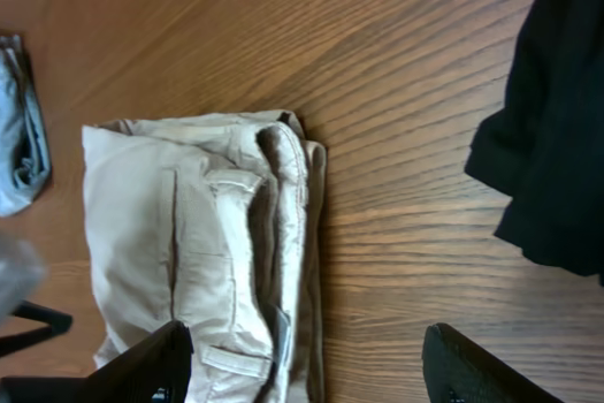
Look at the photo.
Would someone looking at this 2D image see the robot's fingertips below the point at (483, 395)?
No.
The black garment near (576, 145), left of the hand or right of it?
Right.
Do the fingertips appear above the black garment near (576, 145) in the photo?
No.
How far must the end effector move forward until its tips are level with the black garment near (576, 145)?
Around 9 centimeters.
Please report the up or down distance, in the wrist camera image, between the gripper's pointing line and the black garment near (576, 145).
3 centimeters up.
